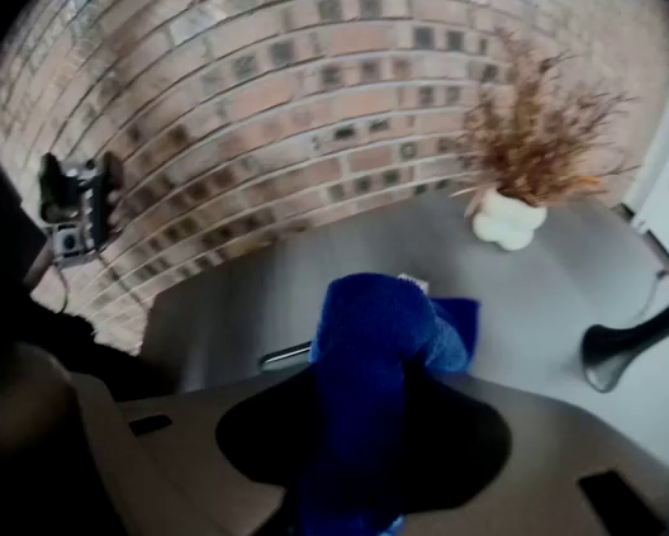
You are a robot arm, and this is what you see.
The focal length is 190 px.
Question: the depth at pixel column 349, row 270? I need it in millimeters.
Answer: About 288 mm from the camera.

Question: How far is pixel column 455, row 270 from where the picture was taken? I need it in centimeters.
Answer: Close to 24.0 cm.

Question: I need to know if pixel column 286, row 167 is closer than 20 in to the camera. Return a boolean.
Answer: True

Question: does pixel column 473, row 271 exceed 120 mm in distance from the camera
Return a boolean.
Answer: True

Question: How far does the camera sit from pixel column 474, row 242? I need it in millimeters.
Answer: I'd say 258 mm.

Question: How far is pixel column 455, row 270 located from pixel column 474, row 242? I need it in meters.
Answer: Around 0.071 m.

